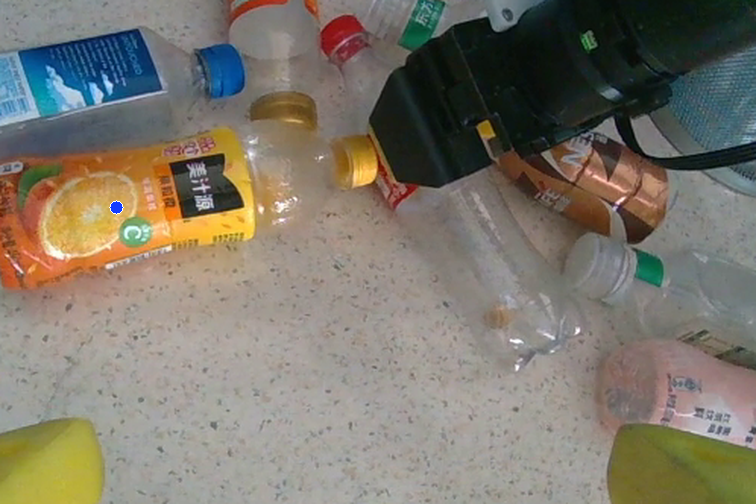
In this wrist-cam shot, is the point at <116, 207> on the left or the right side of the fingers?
left

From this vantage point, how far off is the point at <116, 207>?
about 10.8 inches

